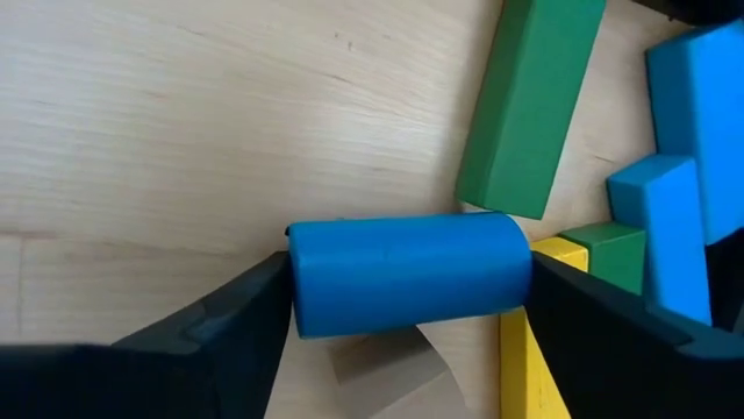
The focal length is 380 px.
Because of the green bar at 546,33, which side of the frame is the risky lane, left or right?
right

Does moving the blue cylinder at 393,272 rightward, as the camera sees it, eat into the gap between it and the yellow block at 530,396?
yes

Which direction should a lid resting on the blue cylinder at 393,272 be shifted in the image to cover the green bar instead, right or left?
right

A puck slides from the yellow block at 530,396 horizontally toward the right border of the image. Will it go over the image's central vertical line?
no

